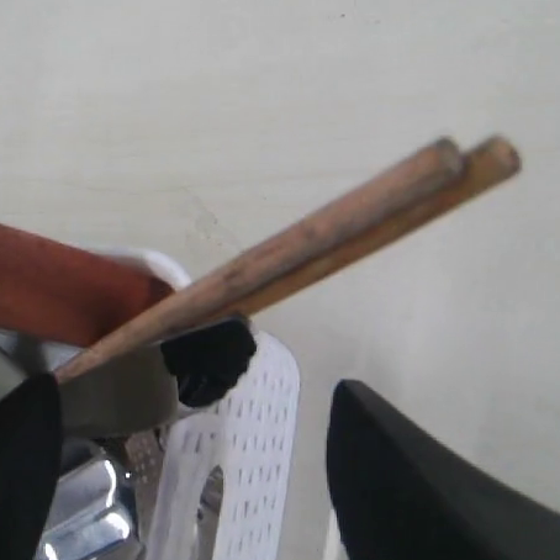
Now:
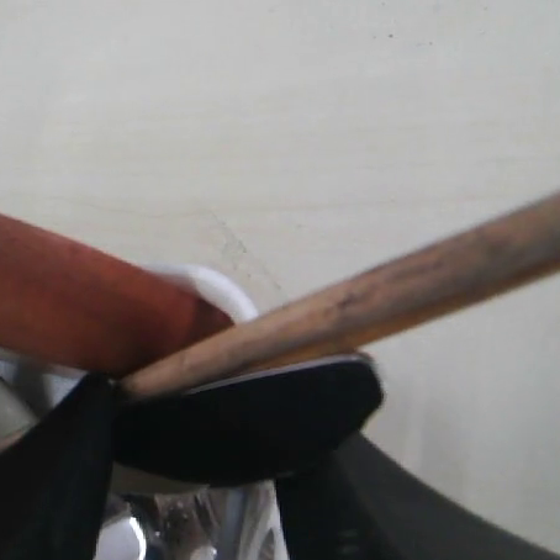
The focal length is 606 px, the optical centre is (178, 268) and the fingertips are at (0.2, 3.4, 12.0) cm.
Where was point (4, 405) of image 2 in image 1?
[3, 372]
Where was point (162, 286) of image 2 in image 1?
[118, 270]
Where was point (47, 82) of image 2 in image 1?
[35, 72]
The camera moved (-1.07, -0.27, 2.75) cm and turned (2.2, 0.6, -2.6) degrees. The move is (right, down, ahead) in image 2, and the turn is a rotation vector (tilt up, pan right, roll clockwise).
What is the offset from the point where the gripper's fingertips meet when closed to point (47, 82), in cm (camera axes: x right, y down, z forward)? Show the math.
Match in image 1: (35, 72)
Lens distortion: small
With the camera's turn undone = (35, 72) rotated by (-2.2, -0.6, 2.6) degrees = (38, 91)
Disparity in x = 38 - 47 = -9 px, too small to triangulate
Depth by eye ≈ 29.4 cm
Right of the camera = (x - centre x) × depth / focal length = (47 - 178) × 29.4 / 606 = -6.4 cm
Down from the camera = (y - centre y) × depth / focal length = (82 - 268) × 29.4 / 606 = -9.0 cm
From the fingertips = (right, down, depth) - fingertips = (-6.4, -9.0, 29.4) - (0.2, 3.4, 12.0) = (-6.6, -12.4, 17.4) cm
Is that point where the fingertips would close? no
